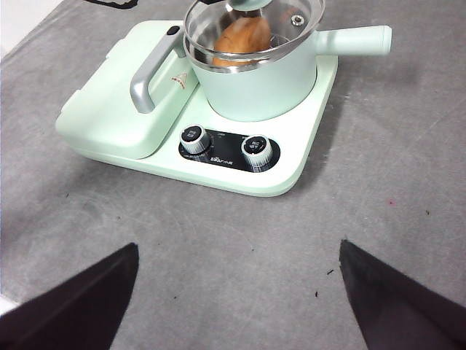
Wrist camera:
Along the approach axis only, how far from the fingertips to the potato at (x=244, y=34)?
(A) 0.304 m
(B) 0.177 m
A
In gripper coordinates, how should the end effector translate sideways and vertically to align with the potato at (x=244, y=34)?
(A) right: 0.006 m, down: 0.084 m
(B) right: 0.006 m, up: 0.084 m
B
